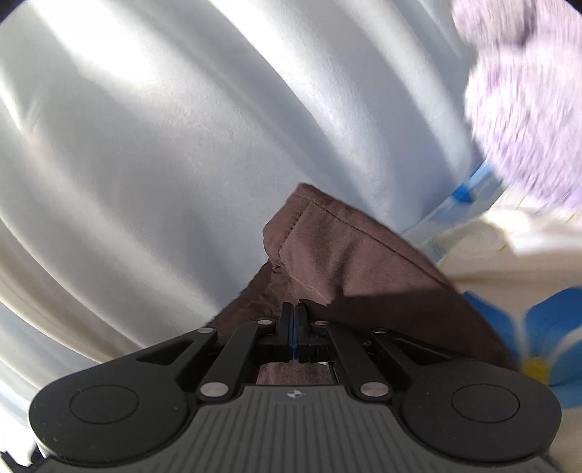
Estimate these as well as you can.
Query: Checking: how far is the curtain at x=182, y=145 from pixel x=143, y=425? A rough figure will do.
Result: 23 centimeters
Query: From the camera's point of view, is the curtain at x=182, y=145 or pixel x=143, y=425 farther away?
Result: the curtain at x=182, y=145
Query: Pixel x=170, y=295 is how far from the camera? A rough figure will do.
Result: 29 centimeters
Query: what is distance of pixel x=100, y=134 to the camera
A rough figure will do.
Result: 19 centimeters
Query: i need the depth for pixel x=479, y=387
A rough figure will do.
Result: 5 centimeters
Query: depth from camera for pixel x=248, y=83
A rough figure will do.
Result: 20 centimeters
